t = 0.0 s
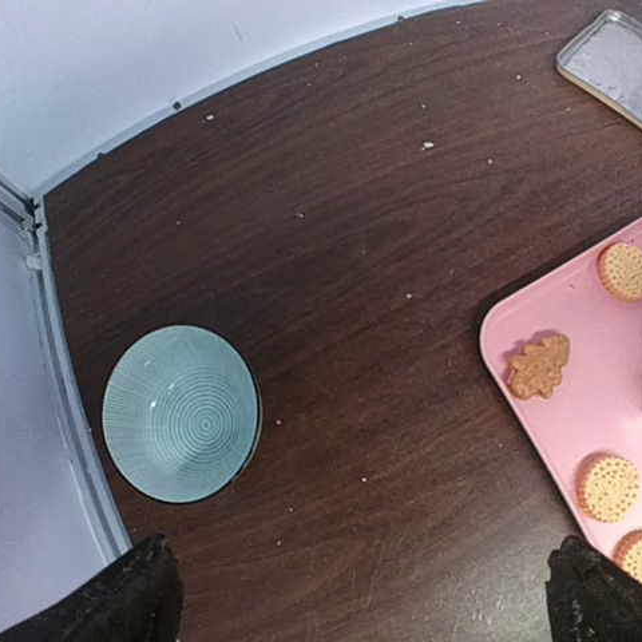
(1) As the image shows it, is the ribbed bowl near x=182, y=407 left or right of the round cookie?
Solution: left
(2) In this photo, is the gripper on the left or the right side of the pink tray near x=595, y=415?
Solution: left
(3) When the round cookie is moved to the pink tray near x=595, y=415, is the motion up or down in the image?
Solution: down
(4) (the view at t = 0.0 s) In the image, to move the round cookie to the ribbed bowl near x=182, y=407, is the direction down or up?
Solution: down
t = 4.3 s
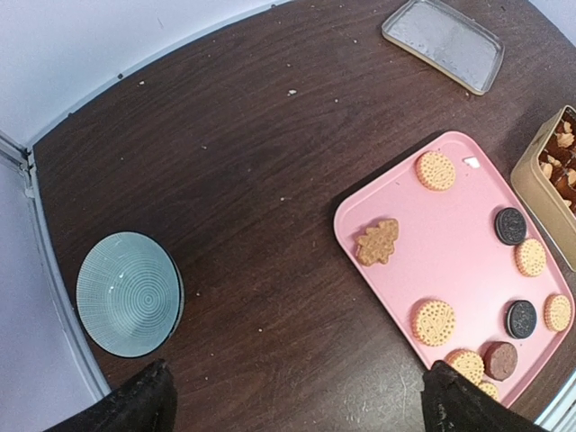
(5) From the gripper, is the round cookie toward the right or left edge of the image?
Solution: right
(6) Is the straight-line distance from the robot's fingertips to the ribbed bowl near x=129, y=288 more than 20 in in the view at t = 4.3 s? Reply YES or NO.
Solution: NO
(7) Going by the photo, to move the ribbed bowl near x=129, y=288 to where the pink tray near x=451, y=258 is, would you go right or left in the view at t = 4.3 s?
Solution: right
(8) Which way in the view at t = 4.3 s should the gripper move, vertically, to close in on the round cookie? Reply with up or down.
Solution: up
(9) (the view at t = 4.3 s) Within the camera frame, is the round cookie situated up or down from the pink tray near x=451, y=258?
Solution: up
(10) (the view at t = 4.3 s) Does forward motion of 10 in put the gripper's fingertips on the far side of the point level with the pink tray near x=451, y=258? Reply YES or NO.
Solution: YES
